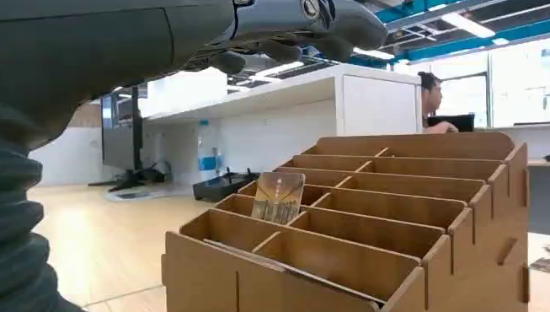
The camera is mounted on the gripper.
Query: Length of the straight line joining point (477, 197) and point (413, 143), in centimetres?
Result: 11.2 centimetres
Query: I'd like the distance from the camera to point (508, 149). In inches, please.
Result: 9.3 inches
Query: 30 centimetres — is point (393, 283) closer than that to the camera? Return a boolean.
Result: True
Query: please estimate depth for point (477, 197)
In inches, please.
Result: 7.5 inches
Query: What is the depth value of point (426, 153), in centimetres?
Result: 28.6 centimetres
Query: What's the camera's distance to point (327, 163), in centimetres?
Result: 34.5 centimetres
